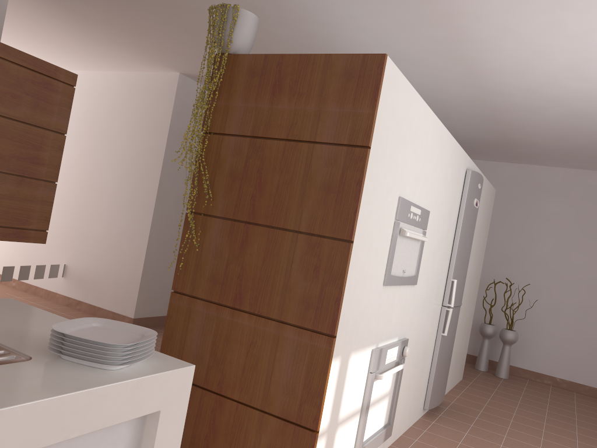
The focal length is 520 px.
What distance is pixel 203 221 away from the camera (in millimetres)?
2515

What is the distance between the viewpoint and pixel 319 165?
2.25 metres

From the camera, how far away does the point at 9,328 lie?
1.41m

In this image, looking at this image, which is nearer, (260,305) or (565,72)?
(260,305)

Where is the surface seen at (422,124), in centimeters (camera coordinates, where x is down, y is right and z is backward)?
(-53, 66, -276)

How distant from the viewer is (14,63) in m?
3.23

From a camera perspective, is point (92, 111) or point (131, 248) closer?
point (131, 248)

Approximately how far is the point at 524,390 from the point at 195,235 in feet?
14.3

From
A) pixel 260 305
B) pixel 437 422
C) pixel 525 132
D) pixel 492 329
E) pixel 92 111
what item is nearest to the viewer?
pixel 260 305

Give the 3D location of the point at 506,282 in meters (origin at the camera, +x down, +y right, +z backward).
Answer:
(0.71, 2.51, -6.23)

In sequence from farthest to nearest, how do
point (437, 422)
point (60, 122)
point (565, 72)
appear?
point (437, 422), point (60, 122), point (565, 72)

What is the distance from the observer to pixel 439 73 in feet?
12.2

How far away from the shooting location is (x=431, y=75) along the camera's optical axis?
3.78 meters

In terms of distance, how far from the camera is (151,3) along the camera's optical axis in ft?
11.1

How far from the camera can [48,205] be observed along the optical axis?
3563 mm

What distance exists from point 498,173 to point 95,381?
240 inches

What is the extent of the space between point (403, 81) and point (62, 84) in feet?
7.84

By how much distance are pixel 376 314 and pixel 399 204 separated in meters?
0.56

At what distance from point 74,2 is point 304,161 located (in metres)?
2.44

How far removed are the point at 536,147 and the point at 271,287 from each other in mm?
4114

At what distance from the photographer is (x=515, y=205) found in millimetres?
6273

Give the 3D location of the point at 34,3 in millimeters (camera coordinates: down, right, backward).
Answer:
(-1617, -1933, -3789)

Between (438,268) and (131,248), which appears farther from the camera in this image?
(131,248)
